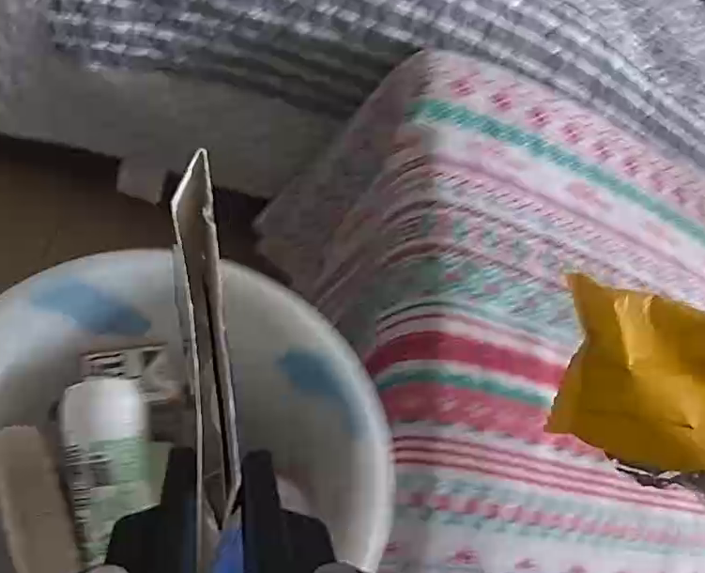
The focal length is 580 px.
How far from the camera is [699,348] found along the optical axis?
177mm

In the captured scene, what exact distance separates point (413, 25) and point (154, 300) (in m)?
0.27

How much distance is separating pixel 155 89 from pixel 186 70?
0.03m

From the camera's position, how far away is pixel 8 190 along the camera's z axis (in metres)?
0.57

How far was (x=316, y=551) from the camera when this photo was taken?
0.280ft

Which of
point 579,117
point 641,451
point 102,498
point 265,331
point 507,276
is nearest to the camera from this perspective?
point 641,451

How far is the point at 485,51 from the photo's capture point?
0.39 m

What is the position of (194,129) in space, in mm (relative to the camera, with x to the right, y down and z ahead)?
(-130, -136, 467)

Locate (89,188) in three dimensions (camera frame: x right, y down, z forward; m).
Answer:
(-0.299, -0.118, 0.613)

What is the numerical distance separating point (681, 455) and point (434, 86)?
26.2 centimetres

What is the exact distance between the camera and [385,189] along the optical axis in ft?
1.09

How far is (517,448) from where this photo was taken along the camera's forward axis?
232mm

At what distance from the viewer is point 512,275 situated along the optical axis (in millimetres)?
284

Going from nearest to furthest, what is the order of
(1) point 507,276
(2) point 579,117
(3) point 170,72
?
(1) point 507,276, (2) point 579,117, (3) point 170,72

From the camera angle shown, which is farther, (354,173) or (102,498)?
(354,173)

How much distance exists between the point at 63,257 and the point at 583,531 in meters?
0.54

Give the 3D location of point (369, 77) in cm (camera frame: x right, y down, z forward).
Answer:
(1.8, -15.7, 42.0)

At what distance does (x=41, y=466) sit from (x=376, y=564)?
0.500 feet

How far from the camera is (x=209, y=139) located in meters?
0.48

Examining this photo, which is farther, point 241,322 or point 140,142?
point 140,142

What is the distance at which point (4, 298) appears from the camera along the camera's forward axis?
0.21m

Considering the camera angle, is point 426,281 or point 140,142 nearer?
point 426,281

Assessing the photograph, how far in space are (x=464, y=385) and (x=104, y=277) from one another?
0.16 metres
